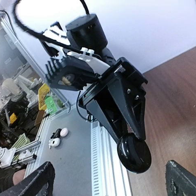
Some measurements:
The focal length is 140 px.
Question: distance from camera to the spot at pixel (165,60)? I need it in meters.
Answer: 0.738 m

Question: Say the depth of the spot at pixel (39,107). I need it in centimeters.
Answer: 104.9 cm

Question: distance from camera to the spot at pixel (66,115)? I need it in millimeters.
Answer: 839 mm

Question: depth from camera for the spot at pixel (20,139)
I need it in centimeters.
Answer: 108.8 cm

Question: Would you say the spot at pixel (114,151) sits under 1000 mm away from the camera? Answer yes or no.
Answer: Yes

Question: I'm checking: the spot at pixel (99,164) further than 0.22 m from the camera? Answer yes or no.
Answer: Yes

